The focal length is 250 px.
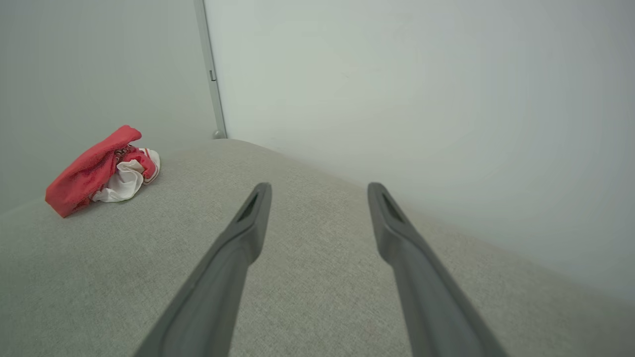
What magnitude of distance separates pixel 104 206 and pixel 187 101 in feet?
1.912

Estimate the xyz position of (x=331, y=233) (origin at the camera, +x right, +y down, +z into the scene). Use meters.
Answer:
(0.020, 0.078, 0.330)

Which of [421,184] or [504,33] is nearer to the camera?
[504,33]

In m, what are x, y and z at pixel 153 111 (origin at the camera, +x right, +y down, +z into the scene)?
(-0.526, -0.208, 0.771)

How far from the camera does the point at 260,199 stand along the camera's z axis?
0.097 metres

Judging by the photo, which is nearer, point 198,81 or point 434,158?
point 434,158

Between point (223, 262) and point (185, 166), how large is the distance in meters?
0.468

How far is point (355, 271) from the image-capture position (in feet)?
0.908

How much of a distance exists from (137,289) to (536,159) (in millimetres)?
603

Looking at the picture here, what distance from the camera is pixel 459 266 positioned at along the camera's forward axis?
11.73 inches

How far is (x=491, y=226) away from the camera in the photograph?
48.4 cm

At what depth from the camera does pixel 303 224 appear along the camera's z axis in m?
0.343

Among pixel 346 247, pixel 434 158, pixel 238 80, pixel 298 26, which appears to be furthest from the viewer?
pixel 238 80

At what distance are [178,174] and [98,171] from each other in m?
0.117

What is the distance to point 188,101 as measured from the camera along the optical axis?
2.777 ft

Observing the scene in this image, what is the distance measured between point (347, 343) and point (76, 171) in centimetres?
43.7

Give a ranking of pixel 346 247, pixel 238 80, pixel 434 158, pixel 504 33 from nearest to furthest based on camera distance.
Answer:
pixel 346 247 < pixel 504 33 < pixel 434 158 < pixel 238 80

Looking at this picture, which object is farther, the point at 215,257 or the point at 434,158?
the point at 434,158

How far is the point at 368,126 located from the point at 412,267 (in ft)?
1.762

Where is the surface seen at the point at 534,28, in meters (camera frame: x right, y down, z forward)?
(0.329, -0.223, 0.349)

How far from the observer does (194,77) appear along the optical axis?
835 mm

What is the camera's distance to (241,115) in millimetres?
884

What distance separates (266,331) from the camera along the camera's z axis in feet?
0.713
